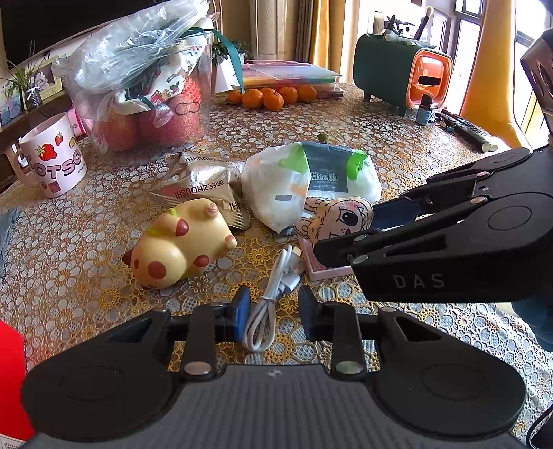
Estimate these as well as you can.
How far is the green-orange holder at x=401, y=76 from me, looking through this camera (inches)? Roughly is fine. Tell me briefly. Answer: The green-orange holder at x=401, y=76 has a depth from the camera of 14 in.
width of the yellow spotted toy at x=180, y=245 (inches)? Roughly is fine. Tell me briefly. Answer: Edge to edge, the yellow spotted toy at x=180, y=245 spans 2 in.
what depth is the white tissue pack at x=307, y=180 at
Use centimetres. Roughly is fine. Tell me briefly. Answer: The white tissue pack at x=307, y=180 appears at a camera distance of 19 cm.
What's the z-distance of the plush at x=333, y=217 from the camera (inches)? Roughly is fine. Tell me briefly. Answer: The estimated depth of the plush at x=333, y=217 from the camera is 7 in.
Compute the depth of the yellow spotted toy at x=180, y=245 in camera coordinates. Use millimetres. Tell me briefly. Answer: From the viewpoint of this photo, the yellow spotted toy at x=180, y=245 is 155 mm away.
